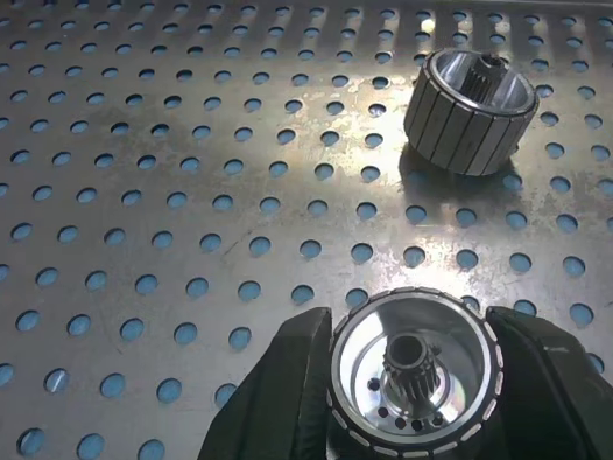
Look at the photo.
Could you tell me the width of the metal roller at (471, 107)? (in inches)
It's about 1.4 in across.
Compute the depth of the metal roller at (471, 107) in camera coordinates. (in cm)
The camera is 12.7 cm from the metal roller at (471, 107).
